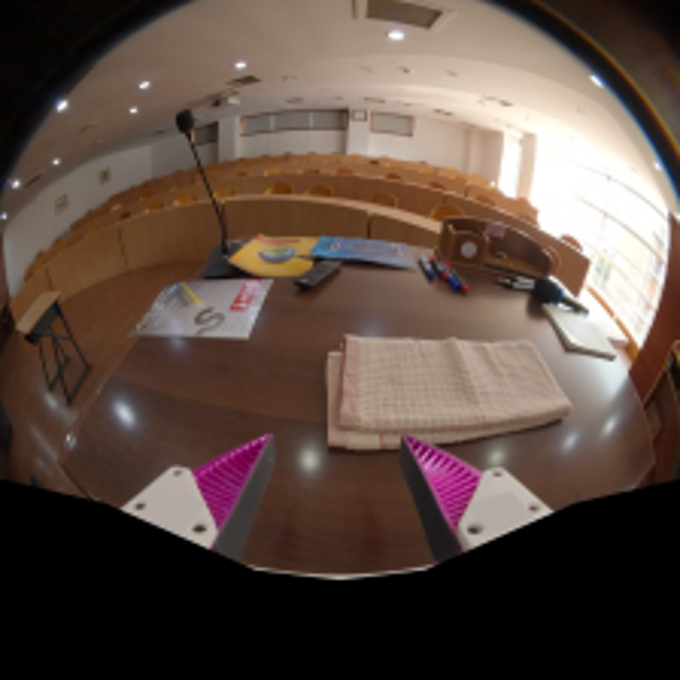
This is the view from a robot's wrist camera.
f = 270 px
In terms of distance from the camera, does the point at column 557, row 247 exceed the point at column 289, row 493? Yes or no? Answer: Yes.
How far away does the point at column 429, row 141 sit from the point where this was shot? Use a full sentence. Answer: Looking through the camera, the point at column 429, row 141 is about 5.05 meters away.
please estimate depth for the point at column 490, row 335
Use a full sentence. Answer: From where the picture was taken, the point at column 490, row 335 is about 0.46 meters away.
Would the point at column 210, row 171 be more than 11 meters from the camera in this shot? Yes or no? Answer: No.
Say the depth of the point at column 189, row 411. Use a full sentence. Answer: The distance from the camera to the point at column 189, row 411 comes out to 0.30 meters.
Depth estimate for the point at column 411, row 186, please. Use a full sentence. Answer: Relative to the camera, the point at column 411, row 186 sits at a depth of 2.68 meters.
dist the point at column 429, row 141 to the point at column 210, row 171? Use a full sentence. Answer: The vector from the point at column 429, row 141 to the point at column 210, row 171 has a length of 5.31 meters.
